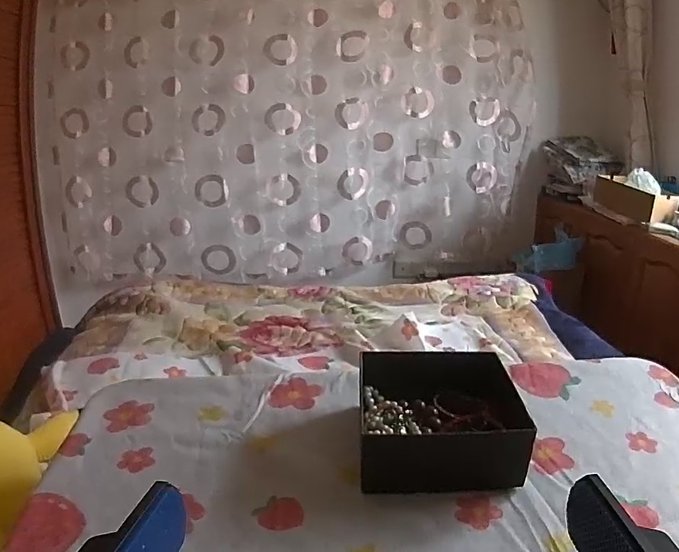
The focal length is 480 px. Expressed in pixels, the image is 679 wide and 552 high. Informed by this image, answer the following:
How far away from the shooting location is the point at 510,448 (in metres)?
0.306

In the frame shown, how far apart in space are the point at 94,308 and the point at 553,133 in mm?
2201

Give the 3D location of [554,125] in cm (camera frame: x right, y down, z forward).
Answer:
(107.6, -81.1, 218.6)

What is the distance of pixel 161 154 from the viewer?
198.9cm

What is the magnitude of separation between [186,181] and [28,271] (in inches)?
41.49

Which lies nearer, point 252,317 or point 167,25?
point 252,317

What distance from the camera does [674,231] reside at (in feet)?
4.950

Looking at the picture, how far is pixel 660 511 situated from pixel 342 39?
2099 millimetres

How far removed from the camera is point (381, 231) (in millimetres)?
2250

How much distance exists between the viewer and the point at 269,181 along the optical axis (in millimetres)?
2105

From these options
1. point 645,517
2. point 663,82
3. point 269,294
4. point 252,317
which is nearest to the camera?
point 645,517

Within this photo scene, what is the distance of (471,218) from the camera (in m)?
2.263

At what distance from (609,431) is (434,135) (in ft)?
6.334

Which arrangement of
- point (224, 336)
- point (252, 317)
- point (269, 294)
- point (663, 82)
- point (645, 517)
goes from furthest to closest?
point (663, 82) > point (269, 294) > point (252, 317) > point (224, 336) > point (645, 517)

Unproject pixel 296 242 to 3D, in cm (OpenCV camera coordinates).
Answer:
(-19.9, -16.0, 220.8)

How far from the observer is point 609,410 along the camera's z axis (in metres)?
0.415

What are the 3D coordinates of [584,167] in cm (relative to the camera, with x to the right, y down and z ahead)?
(114.8, -55.9, 202.0)

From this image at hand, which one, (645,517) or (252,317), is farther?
(252,317)

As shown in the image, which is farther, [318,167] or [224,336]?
[318,167]

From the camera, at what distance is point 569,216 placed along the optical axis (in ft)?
6.665

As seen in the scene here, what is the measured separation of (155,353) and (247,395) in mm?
700

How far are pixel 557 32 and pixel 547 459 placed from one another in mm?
2400

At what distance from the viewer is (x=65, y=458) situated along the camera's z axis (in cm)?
35.2
